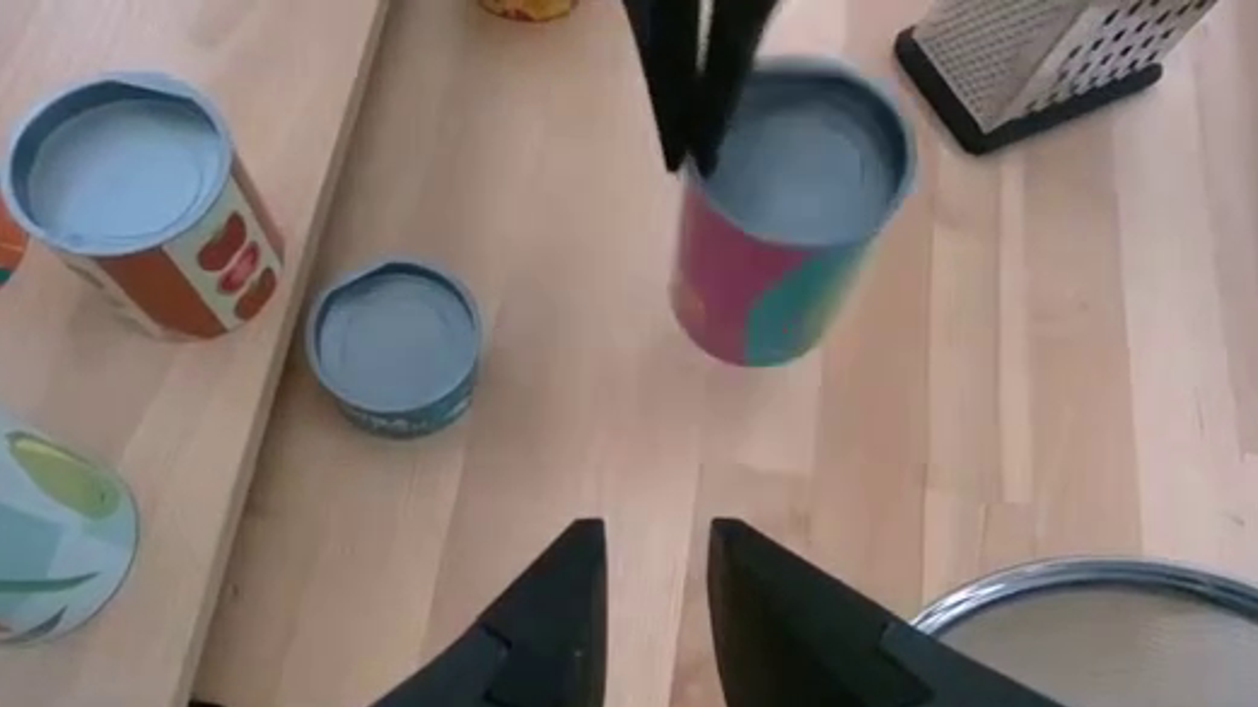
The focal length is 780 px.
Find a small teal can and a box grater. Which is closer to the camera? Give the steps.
Small teal can: at (392, 326), depth ≈ 30.0 cm
Box grater: at (1015, 63), depth ≈ 35.0 cm
Comparison: 30.0 < 35.0
Answer: small teal can
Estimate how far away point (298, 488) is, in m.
0.302
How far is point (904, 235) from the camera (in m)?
0.364
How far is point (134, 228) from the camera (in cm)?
23.1
